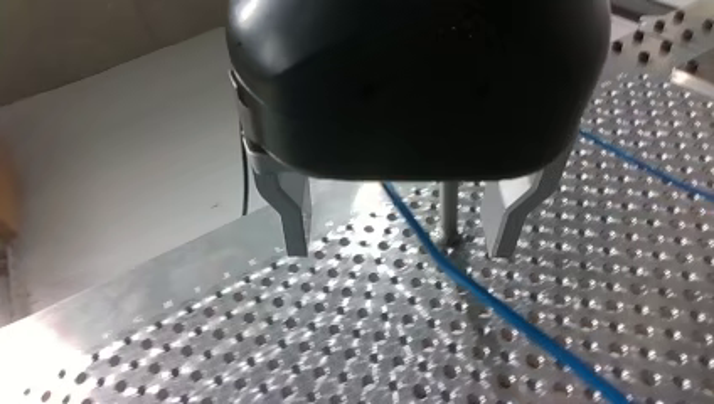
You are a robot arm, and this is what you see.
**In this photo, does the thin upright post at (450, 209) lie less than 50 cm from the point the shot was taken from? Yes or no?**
Yes

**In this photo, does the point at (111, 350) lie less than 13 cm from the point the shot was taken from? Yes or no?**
No

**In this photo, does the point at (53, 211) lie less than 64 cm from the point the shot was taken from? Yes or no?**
No

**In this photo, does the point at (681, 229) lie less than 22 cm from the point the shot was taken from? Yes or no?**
No

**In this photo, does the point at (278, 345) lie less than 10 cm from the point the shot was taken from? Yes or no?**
No

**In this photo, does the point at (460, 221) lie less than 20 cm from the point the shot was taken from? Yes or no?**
No

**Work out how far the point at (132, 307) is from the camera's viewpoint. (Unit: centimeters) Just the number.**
34.1

